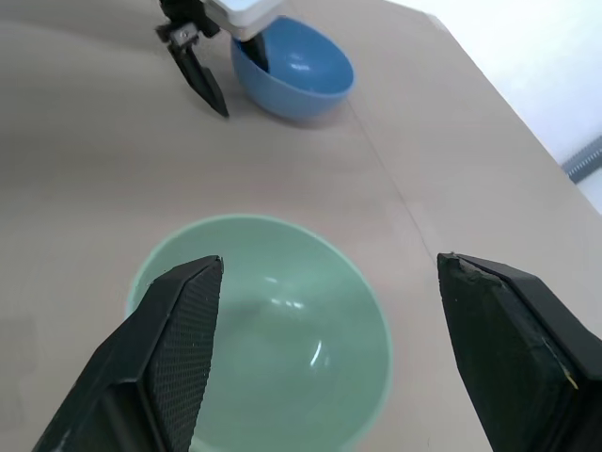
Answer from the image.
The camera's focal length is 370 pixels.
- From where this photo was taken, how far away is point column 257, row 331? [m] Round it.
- 0.24 m from the camera.
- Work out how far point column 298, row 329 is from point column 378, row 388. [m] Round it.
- Roughly 0.07 m.
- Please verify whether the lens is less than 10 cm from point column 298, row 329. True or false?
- false
